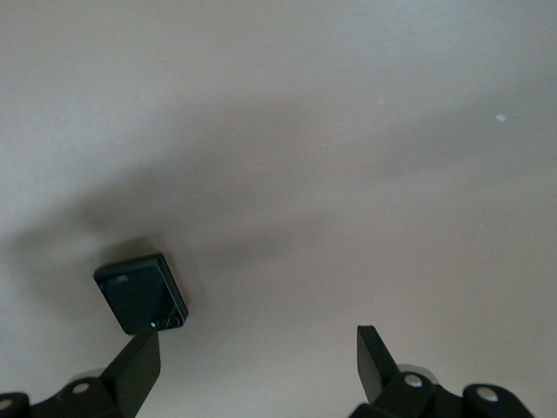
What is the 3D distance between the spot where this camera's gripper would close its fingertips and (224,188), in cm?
17.0

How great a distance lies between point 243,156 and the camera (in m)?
0.295

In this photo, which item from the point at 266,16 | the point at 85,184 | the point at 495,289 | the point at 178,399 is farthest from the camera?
the point at 178,399

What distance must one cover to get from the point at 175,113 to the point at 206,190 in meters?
0.072

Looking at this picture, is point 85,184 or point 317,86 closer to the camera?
point 317,86

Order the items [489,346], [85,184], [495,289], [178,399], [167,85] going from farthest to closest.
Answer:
[178,399] > [489,346] > [495,289] > [85,184] > [167,85]

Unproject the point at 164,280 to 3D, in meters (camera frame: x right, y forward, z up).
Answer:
(-0.113, 0.328, -0.069)

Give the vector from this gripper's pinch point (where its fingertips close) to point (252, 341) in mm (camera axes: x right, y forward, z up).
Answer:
(-21, 215, -88)

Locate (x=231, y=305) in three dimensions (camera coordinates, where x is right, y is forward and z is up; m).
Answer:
(-0.053, 0.360, -0.101)

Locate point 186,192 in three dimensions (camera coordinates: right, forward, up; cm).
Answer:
(-8.7, 31.1, 1.6)

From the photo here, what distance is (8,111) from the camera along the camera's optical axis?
288 millimetres

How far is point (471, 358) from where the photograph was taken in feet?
1.216

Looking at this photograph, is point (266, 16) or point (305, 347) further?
point (305, 347)

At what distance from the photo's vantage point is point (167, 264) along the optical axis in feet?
1.107

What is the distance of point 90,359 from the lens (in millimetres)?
394

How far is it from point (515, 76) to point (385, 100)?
0.100m

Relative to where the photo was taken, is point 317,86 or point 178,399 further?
point 178,399

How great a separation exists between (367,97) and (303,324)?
238mm

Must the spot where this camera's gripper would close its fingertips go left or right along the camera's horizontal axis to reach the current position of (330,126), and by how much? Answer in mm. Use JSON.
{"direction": "right", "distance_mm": 52}

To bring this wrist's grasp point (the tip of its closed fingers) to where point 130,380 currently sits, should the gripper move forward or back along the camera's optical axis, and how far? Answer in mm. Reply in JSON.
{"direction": "back", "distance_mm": 44}

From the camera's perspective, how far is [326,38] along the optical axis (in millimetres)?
256

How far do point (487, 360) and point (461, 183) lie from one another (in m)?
0.217

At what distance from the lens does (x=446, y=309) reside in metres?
0.347

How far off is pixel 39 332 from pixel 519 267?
519 mm

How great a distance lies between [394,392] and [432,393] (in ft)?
0.037

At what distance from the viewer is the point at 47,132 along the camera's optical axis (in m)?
0.294

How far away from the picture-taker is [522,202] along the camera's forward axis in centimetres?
29.8
